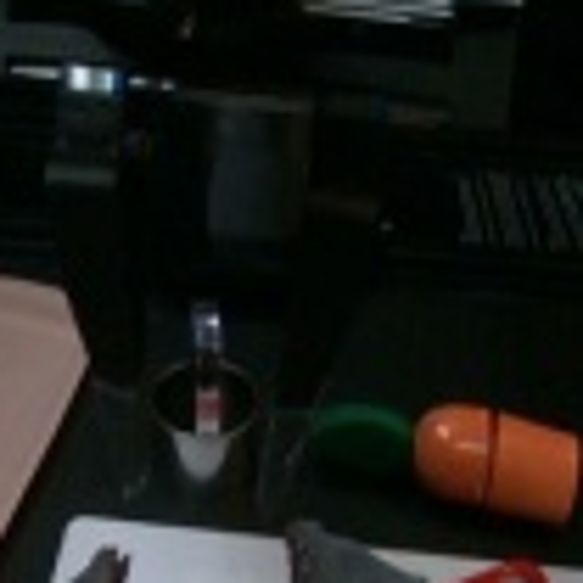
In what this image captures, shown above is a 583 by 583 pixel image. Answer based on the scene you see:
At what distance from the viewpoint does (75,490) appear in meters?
0.44

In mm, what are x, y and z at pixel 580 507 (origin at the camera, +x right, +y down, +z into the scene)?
(149, 85, 462)

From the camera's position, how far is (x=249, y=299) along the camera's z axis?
58.2cm

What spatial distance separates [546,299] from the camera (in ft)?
2.01

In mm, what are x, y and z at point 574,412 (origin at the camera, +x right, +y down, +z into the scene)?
(164, 54, 523)

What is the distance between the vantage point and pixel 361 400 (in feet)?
1.70

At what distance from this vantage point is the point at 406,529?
0.44 metres

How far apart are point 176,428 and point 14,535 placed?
0.301 ft

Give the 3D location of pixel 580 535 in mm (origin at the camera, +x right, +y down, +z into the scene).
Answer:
(145, 93, 447)

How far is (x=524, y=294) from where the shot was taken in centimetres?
61.8

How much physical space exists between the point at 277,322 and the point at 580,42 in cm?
38.9

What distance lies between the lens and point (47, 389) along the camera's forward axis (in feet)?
1.65

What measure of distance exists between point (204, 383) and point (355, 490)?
0.10m

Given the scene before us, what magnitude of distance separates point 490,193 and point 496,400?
25.9cm

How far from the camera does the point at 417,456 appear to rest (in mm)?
451

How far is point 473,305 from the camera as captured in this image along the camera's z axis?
1.981ft
